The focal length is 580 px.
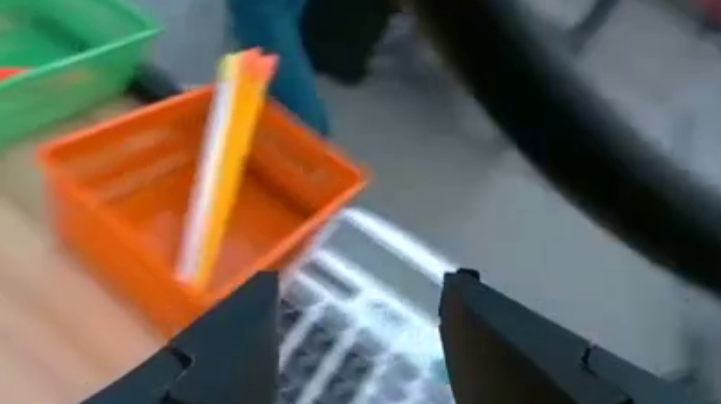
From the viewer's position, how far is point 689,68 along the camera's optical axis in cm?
427.8

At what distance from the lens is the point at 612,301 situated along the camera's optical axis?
2137 millimetres

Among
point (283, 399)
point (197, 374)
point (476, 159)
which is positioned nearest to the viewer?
point (197, 374)

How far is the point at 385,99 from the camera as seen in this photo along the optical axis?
2.484 m

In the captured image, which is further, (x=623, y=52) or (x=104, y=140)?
(x=623, y=52)

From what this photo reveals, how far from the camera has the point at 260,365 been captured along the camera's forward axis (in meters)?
0.080

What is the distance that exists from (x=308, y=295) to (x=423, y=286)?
0.221 ft

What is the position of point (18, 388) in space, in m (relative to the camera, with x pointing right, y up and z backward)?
(-0.143, -0.078, -0.231)

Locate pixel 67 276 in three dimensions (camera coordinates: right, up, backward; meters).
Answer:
(-0.147, -0.037, -0.279)

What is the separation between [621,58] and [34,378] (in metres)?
4.328

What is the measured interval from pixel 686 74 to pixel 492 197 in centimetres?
272.1

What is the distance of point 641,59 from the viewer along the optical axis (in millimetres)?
4089

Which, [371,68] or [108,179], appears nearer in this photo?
[108,179]

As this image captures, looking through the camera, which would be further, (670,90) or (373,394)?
(670,90)

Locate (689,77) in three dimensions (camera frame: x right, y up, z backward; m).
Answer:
(2.262, 0.861, -4.180)

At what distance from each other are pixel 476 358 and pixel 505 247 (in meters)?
2.054

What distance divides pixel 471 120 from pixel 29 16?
2.439m

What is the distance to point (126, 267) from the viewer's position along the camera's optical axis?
25.9 centimetres

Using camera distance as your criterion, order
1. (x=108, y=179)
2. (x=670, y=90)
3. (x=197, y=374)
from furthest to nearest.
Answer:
(x=670, y=90) → (x=108, y=179) → (x=197, y=374)

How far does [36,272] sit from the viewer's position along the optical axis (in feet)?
0.892

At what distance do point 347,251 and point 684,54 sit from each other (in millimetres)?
4792

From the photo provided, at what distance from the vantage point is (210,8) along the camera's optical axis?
7.931 ft

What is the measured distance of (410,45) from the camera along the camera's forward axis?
9.810 feet
